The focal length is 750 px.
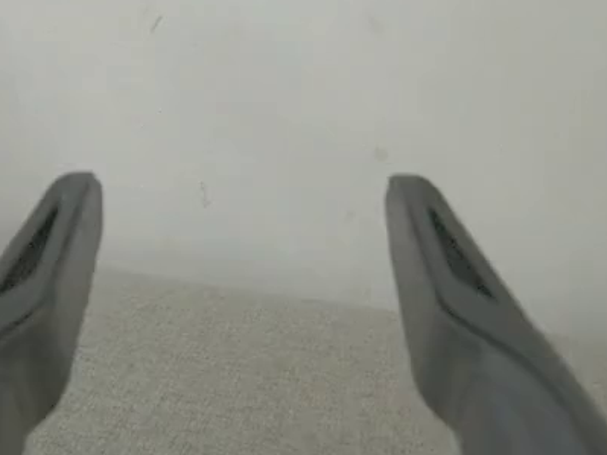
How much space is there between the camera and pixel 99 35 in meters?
0.486

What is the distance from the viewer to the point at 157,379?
0.354 m

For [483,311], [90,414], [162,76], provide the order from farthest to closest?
1. [162,76]
2. [90,414]
3. [483,311]

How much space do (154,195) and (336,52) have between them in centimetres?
17.8

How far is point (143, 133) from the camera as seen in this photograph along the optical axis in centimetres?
51.9

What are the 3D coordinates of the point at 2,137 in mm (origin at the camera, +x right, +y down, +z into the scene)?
(-229, -66, 550)

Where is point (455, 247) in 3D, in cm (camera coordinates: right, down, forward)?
(1.9, 0.2, 9.6)

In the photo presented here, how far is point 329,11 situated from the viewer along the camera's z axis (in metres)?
0.443

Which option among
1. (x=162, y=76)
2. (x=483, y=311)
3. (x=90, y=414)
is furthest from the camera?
(x=162, y=76)

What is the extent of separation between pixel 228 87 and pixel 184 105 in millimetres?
36

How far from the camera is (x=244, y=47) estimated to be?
0.468 m

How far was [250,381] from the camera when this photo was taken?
1.177 ft

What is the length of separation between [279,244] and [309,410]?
0.693 ft

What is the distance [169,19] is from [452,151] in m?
0.199

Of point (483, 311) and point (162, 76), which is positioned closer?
point (483, 311)

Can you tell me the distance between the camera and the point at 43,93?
1.707 feet

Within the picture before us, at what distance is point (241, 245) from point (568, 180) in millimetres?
225

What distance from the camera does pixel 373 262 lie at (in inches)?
20.84

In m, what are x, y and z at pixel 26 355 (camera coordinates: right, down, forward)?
(-0.030, 0.014, 0.082)

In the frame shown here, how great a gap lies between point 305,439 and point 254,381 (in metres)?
0.044

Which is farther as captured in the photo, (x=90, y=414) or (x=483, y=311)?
(x=90, y=414)

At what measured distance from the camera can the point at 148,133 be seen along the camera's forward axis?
1.702 feet
